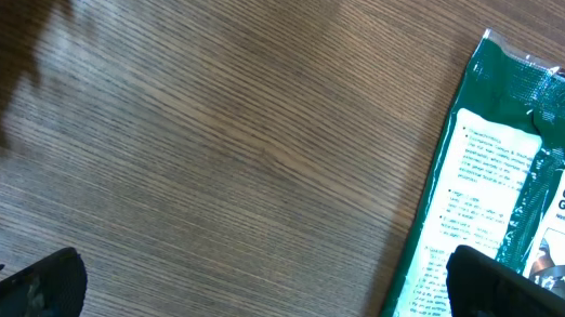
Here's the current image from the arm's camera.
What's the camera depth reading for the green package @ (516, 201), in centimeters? Maybe 20.2cm.
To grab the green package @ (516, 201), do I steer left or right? It's right for the green package @ (516, 201).
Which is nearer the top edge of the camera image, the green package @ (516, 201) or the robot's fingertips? The green package @ (516, 201) is nearer the top of the camera image than the robot's fingertips.
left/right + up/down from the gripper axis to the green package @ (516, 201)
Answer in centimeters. Move 14.5cm to the right and 4.8cm down.
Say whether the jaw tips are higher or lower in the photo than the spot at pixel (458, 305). The jaw tips are higher in the photo.
